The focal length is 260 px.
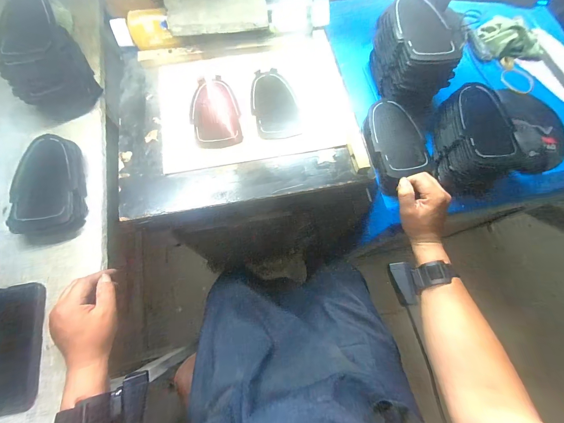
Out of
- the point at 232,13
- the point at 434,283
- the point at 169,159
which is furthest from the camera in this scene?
the point at 232,13

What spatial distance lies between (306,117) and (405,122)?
0.188 metres

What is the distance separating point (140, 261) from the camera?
3.515 feet

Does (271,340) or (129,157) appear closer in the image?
(129,157)

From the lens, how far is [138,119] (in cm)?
50.5

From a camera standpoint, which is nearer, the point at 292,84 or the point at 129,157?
the point at 129,157

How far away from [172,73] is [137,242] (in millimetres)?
764

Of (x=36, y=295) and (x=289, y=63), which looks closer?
(x=36, y=295)

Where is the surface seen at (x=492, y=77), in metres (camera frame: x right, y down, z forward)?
(0.467, -0.296, 0.586)

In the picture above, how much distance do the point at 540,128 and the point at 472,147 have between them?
0.247 m

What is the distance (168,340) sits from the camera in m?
1.052

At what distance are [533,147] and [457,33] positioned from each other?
1.044 ft

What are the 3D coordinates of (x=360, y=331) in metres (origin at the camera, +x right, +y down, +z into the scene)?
(0.159, 0.241, 0.533)

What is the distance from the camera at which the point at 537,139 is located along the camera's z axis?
51.7 cm

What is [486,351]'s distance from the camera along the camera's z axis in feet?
1.160

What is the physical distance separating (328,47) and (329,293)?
53.8 cm

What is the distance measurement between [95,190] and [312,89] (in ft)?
1.495

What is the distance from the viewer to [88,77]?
0.528 m

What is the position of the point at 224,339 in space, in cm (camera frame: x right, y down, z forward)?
(-11.9, 26.5, 55.0)

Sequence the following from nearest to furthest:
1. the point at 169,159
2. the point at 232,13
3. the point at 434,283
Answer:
the point at 434,283 < the point at 169,159 < the point at 232,13

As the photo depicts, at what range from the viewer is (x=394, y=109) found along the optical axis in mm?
508

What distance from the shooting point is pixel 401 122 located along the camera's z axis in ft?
1.646

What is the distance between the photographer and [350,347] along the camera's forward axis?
505 mm
